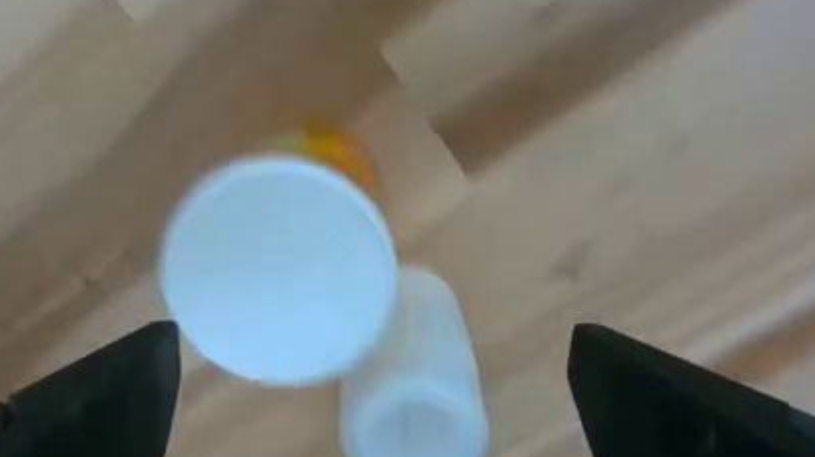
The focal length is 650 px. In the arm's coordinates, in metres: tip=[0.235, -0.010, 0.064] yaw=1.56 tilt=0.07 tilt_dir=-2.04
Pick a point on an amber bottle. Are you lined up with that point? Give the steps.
Amber bottle: at (282, 264)
Where the gripper would land: (383, 224)
Gap right in the picture ≈ -0.017 m
Gap up in the picture ≈ 0.015 m (measured parallel to the ground, though from here the point appears below the landing spot)
Picture right, in the arm's axes = (cos(yaw), sin(yaw)) = (cos(1.56), sin(1.56)) = (0.011, 1.000)
Picture up, in the arm's axes = (-sin(yaw), cos(yaw)) = (-1.000, 0.011)
Move = gap right × picture right + gap up × picture up = -0.017 × (0.011, 1.000) + 0.015 × (-1.000, 0.011) = (-0.015, -0.017) m
New position = tip + move = (0.235, -0.010) + (-0.015, -0.017) = (0.220, -0.027) m
Distance to move = √((-0.015)² + (-0.017)²) = 0.023 m
Lined up (within 0.02 m)? 0.023 ≥ 0.02, so no
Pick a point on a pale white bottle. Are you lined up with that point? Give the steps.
Pale white bottle: at (414, 402)
Where the gripper would land: (383, 224)
Gap right in the picture ≈ 0.006 m
Gap up in the picture ≈ -0.020 m
Picture right, in the arm's axes = (cos(yaw), sin(yaw)) = (cos(1.56), sin(1.56)) = (0.011, 1.000)
Picture up, in the arm's axes = (-sin(yaw), cos(yaw)) = (-1.000, 0.011)
Move = gap right × picture right + gap up × picture up = 0.006 × (0.011, 1.000) + (-0.020) × (-1.000, 0.011) = (0.020, 0.006) m
New position = tip + move = (0.235, -0.010) + (0.020, 0.006) = (0.255, -0.004) m
Distance to move = √(0.020² + 0.006²) = 0.021 m
Lined up (within 0.02 m)? 0.021 ≥ 0.02, so no
